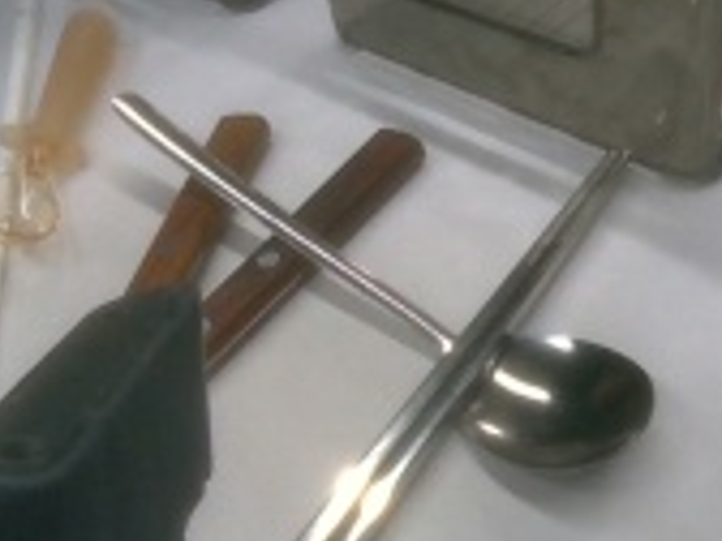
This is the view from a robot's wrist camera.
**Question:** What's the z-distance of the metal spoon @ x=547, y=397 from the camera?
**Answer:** 19.5 cm

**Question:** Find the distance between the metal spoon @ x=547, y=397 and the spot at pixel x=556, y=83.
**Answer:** 10.7 cm

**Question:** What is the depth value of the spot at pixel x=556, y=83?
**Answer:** 26.4 cm

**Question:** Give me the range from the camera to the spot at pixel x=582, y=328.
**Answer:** 22.5 cm

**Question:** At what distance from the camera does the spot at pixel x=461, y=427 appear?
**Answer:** 20.8 cm

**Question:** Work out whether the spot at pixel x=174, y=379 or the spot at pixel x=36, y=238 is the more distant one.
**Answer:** the spot at pixel x=36, y=238

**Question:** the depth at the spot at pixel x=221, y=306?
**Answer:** 23.8 cm

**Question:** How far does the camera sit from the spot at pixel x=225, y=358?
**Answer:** 23.7 cm

